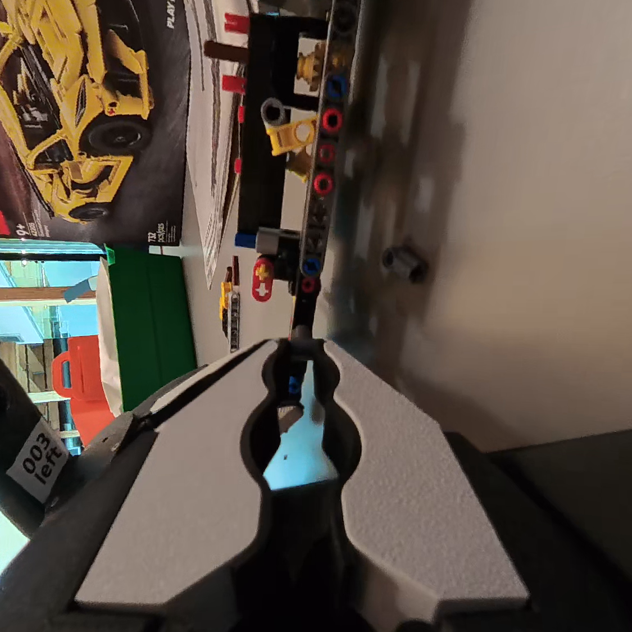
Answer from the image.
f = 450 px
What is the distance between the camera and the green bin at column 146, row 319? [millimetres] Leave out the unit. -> 628
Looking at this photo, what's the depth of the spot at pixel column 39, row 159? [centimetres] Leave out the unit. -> 53.8
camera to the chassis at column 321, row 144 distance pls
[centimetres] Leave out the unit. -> 14.6
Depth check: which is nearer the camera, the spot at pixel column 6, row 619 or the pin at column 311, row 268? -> spot at pixel column 6, row 619
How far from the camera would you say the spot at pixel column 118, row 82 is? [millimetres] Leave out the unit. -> 499
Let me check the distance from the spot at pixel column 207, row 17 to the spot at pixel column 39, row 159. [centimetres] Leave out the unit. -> 30.1
